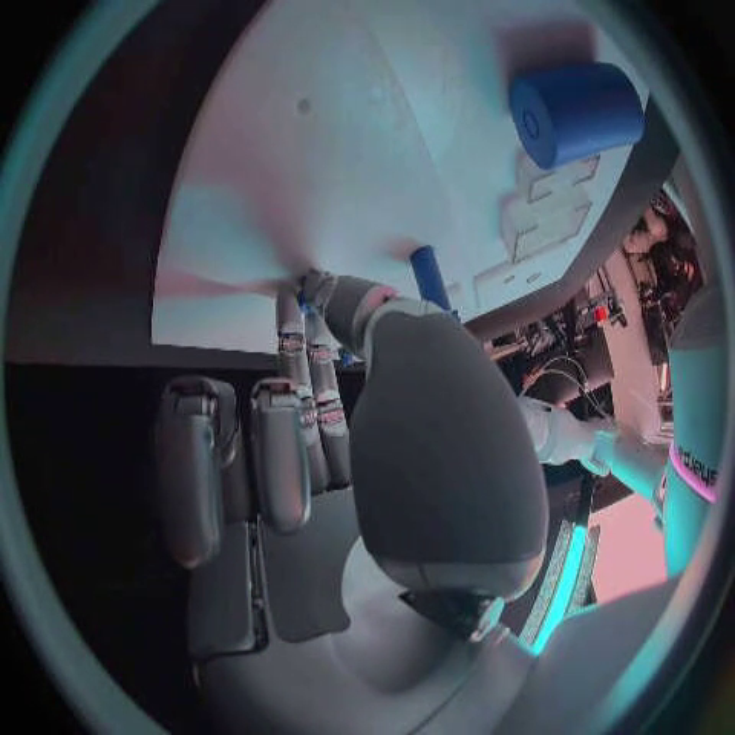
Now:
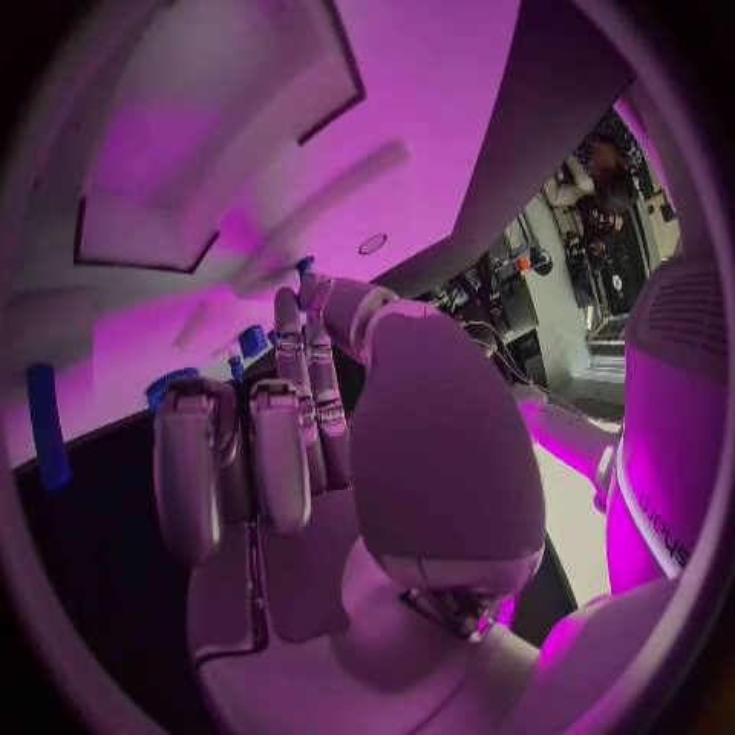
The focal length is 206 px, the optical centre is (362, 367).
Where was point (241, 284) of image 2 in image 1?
[482, 280]
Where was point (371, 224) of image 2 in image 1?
[537, 267]
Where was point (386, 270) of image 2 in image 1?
[520, 299]
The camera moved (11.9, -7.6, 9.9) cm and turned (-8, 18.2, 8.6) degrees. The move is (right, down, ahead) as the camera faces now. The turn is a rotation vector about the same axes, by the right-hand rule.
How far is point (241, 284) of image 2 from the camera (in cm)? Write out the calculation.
In image 1: (482, 280)
Lens distortion: too large to triangulate
Depth by eye ≈ 10.4 cm
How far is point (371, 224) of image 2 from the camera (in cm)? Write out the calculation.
In image 1: (537, 267)
Lens distortion: too large to triangulate
Depth by eye ≈ 11.6 cm
